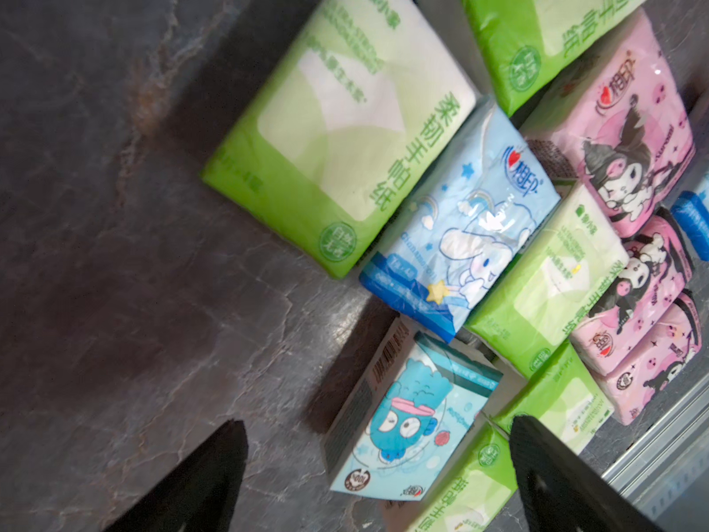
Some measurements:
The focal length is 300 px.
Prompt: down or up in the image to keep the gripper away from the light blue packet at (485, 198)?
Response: Down.

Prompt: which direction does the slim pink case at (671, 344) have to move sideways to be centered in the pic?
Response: Left.

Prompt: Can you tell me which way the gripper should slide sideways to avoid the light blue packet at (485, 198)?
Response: Left.

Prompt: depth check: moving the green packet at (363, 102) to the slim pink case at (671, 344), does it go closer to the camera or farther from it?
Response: Farther.

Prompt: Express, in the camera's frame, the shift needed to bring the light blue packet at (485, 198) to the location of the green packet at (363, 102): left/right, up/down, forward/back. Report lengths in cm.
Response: 4.2 cm to the left / 2.1 cm up / 2.1 cm back.

